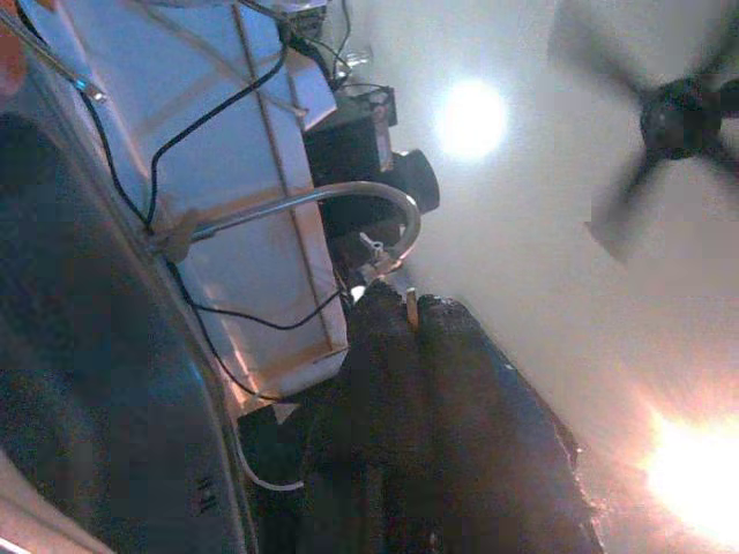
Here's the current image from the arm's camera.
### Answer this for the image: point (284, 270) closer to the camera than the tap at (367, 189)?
No.

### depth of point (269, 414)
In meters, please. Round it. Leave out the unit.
0.69

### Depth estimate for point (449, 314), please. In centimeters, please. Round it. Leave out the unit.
8

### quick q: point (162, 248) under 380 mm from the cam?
No.

